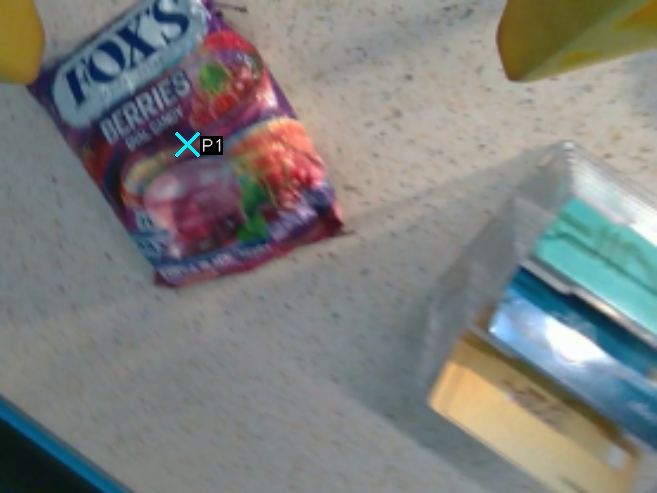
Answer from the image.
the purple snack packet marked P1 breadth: 10.5 cm
